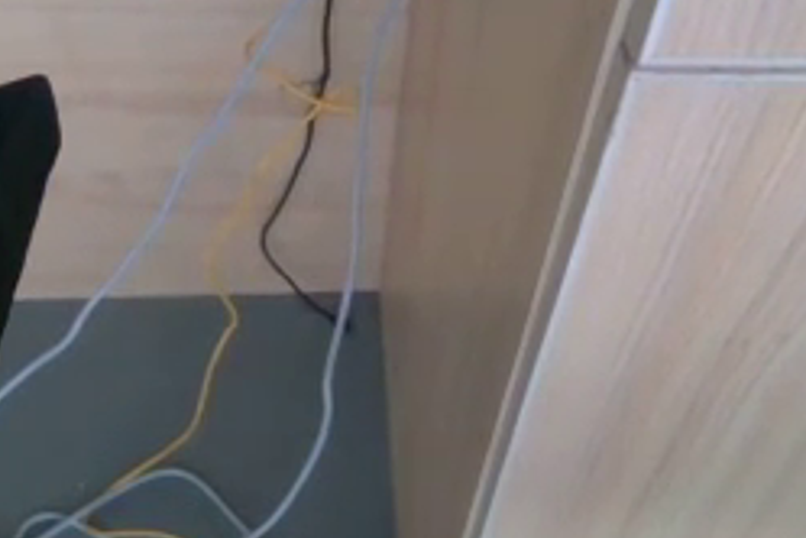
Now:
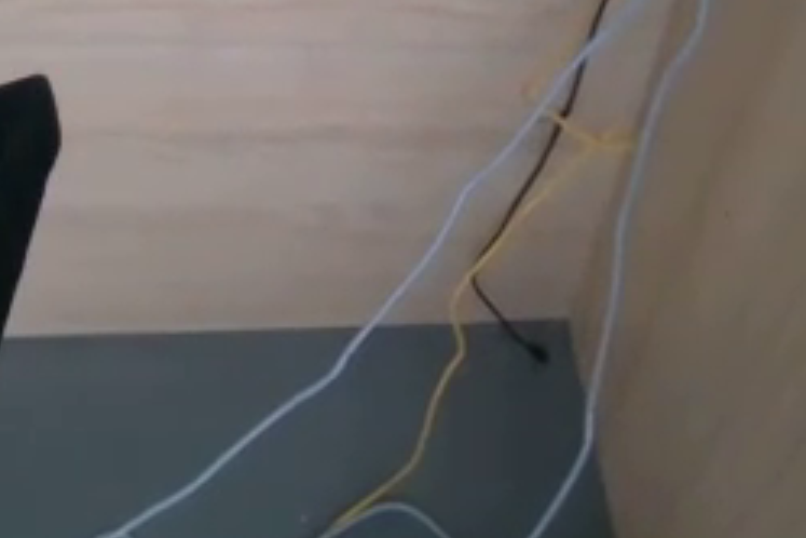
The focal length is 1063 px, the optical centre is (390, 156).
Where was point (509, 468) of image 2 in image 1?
[293, 436]
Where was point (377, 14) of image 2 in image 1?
out of view
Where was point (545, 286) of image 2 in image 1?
[342, 257]
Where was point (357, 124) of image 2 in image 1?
[116, 90]
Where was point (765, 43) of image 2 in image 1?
[440, 0]
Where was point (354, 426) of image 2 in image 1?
[141, 393]
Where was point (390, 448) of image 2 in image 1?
[174, 415]
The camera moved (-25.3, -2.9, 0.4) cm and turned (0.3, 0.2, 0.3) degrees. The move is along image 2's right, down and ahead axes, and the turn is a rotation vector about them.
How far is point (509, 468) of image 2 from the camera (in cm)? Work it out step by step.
Same point in image 1: (293, 436)
Lens distortion: small
Without the rotation = (293, 436) rotated by (-0.3, -0.2, -0.3) degrees = (291, 443)
Shift in x = 291 - 509 = -218 px
Pixels from centre = 291 - 390 = -99 px
Depth = (focal length · move right - pixels from centre · move ahead) / shift = (1063 · (-25.3) - (-99) · 0.4) / (-218) = (-26893.9 - (-39.6)) / (-218) = -26854.3 / (-218) = 123.2 cm
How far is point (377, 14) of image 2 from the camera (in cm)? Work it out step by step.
Same point in image 1: out of view, so can't triangulate
Estimated depth ≈ 98.5 cm
